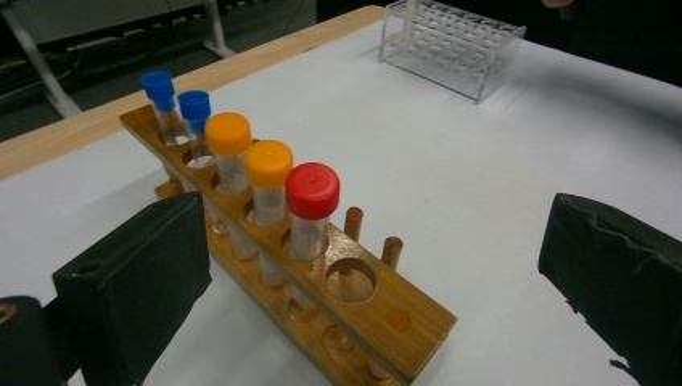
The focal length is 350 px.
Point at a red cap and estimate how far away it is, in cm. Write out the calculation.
Location: (314, 185)
Edge pixels: (312, 163), (312, 219)
Span in pixels = 219 - 163 = 56 px
True span ≈ 2.3 cm
Distance from the camera = focal length · true span / span in pixels = 350 · 2.3 / 56 = 14.4 cm
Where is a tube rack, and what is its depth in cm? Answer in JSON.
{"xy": [377, 324], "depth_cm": 14.1}
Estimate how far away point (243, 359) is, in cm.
20.9
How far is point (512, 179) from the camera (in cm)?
33.5
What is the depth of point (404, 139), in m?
0.370
